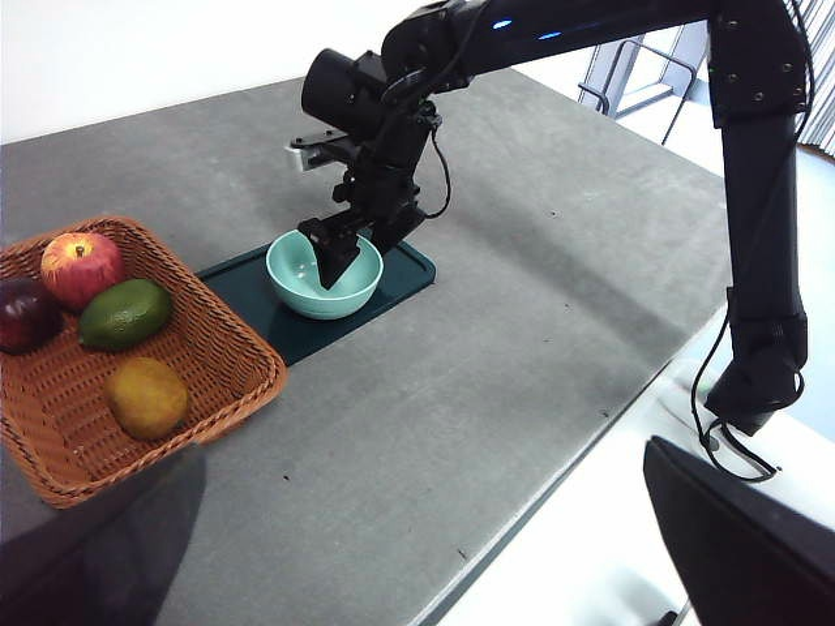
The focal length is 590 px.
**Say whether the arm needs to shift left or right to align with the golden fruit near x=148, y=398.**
left

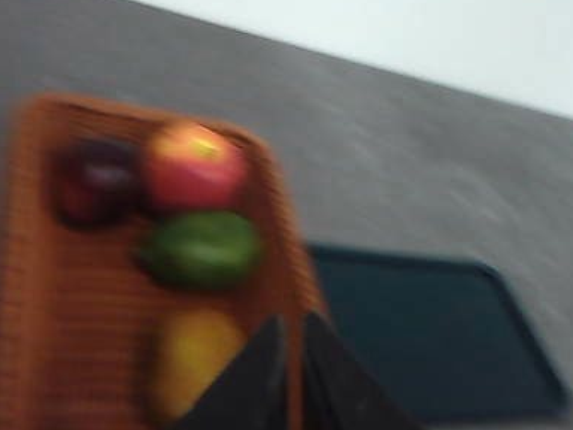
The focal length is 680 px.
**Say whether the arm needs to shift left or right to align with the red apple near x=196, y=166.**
left

